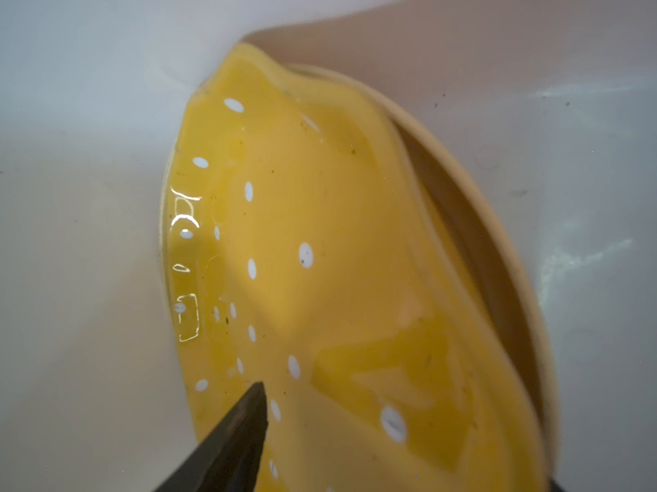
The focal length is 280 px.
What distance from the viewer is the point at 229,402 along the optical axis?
0.162 m

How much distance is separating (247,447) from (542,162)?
5.35 inches

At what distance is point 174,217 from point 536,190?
17.7 cm

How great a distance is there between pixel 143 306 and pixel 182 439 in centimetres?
7.9

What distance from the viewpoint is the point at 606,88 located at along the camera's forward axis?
84 millimetres

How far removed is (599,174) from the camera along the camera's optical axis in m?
0.090

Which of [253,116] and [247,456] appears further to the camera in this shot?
[253,116]

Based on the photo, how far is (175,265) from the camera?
0.558ft

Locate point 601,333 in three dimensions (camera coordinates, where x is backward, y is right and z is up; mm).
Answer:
(-99, 108, -33)

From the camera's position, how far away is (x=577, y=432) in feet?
0.360

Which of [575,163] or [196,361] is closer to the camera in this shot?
[575,163]

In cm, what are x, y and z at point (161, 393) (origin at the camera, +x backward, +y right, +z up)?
(-18.2, -10.1, -8.4)

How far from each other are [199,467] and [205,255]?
0.110 m

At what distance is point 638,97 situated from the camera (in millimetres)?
81

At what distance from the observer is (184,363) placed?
0.578 ft

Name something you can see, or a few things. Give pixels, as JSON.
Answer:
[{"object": "scalloped yellow dotted plate", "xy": [343, 255]}]

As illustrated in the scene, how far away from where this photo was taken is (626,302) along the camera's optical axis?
3.70 inches

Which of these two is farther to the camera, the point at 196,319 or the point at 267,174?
the point at 196,319
